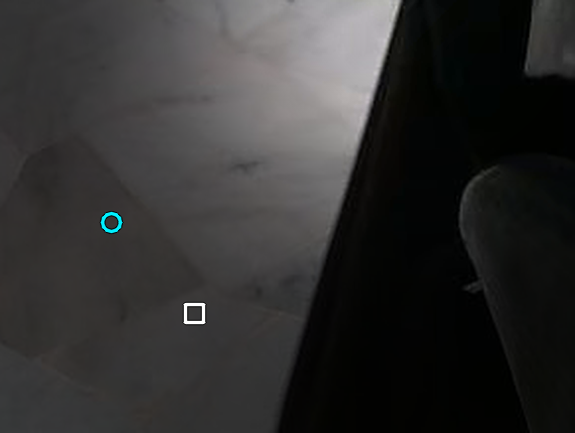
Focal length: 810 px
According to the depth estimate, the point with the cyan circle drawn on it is 100.1 cm from the camera.
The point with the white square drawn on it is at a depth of 92.3 cm.
